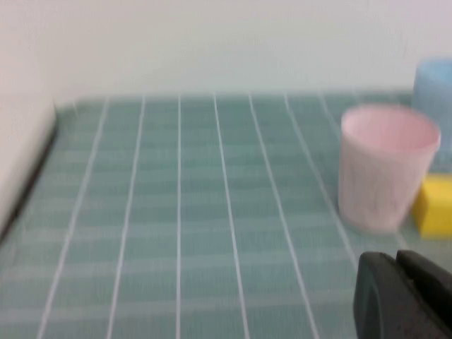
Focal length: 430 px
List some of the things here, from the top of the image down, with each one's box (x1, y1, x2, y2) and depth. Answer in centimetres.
1. pink cup: [338, 105, 440, 233], 39.2 cm
2. yellow block: [412, 174, 452, 237], 38.2 cm

